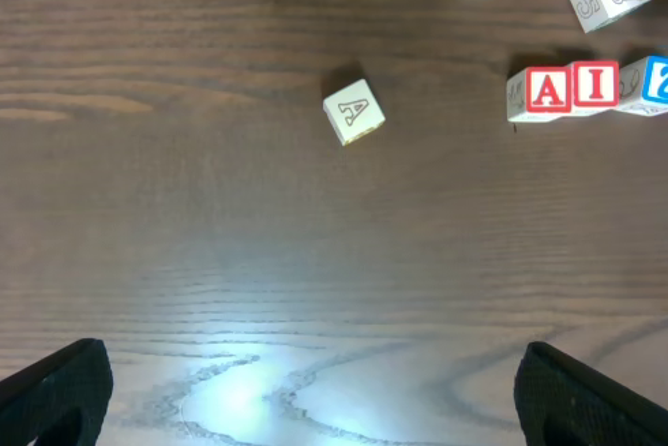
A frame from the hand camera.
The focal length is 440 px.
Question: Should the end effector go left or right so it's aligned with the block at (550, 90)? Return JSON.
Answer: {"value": "right"}

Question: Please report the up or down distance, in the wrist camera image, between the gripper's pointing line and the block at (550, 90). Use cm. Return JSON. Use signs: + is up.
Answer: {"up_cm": 1.5}

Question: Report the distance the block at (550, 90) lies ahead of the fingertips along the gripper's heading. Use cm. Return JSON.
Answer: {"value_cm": 21.6}

